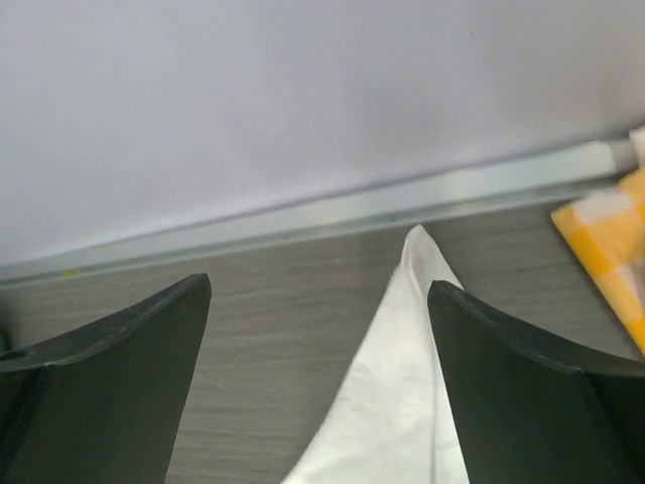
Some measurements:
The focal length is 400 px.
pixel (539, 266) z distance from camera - 23.8 cm
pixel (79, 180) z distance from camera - 29.9 cm
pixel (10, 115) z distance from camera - 22.5 cm
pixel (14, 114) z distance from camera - 22.4 cm
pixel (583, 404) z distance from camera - 6.2 cm
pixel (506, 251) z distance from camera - 24.8 cm
